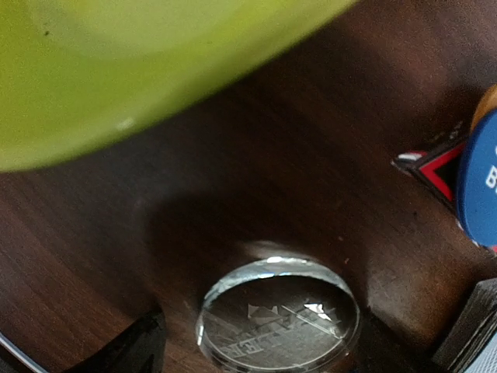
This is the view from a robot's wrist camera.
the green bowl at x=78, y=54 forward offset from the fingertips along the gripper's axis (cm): 0.6
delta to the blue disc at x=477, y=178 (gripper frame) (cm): 6.4 to the right, 6.7 up and 0.8 back
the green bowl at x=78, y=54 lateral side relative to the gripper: left
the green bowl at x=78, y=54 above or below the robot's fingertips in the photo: above
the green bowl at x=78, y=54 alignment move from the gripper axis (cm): 5.3 to the left and 10.0 up
